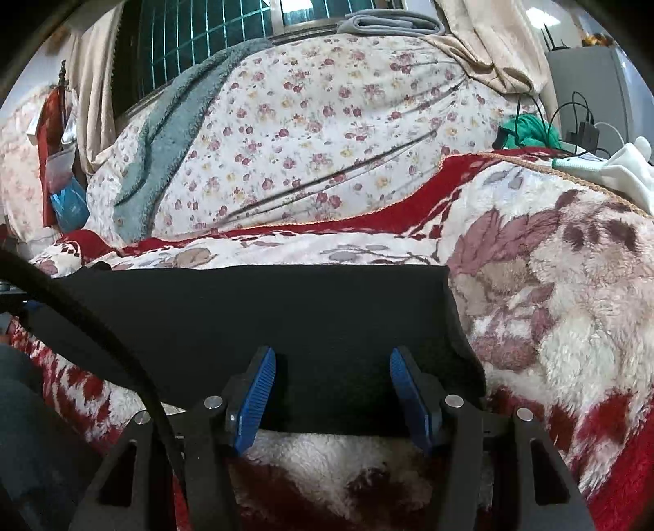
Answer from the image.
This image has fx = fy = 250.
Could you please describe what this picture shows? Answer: A gripper with two blue-tipped jaws is held over a dark piece of fabric on a red and cream floral blanket, with floral bedding, a greyish-teal cloth and a window behind.
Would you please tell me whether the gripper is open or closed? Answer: It is open.
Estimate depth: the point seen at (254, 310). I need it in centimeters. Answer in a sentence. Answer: The image puts the point seen at (254, 310) at a depth of 15.1 centimetres.
